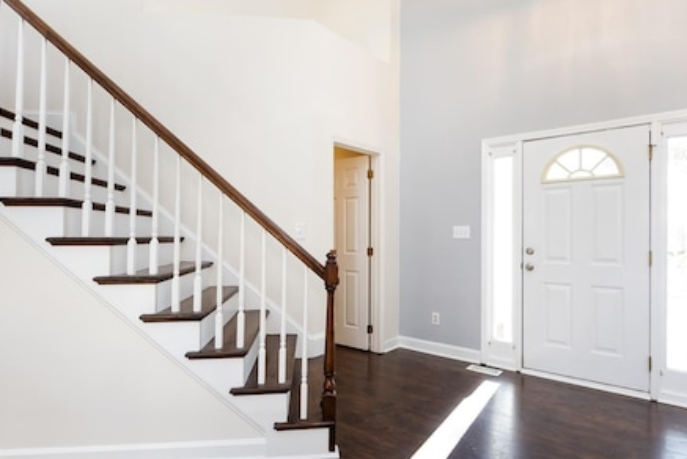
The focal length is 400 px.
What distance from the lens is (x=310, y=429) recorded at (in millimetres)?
2136

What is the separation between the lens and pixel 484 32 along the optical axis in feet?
11.8

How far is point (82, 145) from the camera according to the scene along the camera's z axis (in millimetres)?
3110

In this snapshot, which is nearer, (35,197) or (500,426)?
(35,197)

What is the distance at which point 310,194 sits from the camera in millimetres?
3342

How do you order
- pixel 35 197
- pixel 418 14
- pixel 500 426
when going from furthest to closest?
1. pixel 418 14
2. pixel 500 426
3. pixel 35 197

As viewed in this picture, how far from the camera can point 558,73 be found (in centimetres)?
319

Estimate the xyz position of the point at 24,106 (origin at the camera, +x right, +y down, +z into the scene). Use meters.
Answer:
(-2.41, -0.93, 3.13)

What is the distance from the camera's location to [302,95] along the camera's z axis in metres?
3.35

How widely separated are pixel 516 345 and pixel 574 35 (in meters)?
2.54

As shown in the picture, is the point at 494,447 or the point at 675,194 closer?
the point at 494,447

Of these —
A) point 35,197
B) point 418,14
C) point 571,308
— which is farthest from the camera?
point 418,14

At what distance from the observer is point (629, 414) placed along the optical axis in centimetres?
262

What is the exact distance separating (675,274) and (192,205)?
11.6 feet

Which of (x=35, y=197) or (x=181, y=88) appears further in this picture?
(x=181, y=88)

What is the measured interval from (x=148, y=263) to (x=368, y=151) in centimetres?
220

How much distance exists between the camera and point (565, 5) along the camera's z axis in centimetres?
317

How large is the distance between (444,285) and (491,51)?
215 centimetres

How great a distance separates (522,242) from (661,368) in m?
1.28

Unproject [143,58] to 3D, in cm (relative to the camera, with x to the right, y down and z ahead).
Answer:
(-156, -133, 321)

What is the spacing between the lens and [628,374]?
2.91 m

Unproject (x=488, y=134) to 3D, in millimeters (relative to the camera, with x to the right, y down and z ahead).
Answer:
(1284, -840, 3559)

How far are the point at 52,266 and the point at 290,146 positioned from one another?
1856 mm
